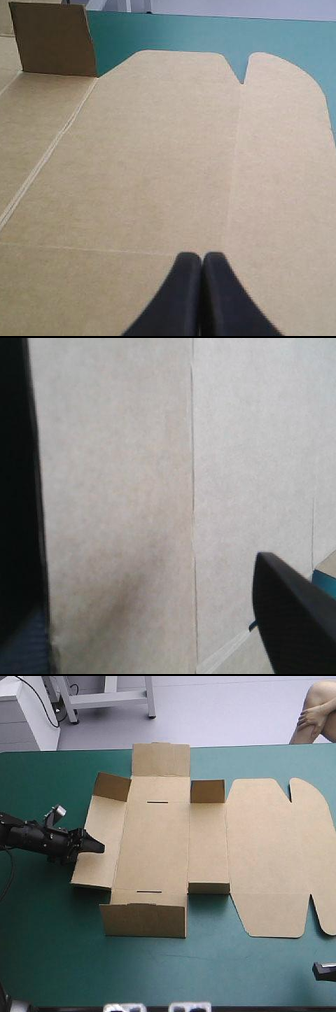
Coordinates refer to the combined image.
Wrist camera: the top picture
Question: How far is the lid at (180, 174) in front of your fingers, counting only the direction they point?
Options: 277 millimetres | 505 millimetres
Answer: 277 millimetres

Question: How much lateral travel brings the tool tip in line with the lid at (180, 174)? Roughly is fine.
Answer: left 16 millimetres

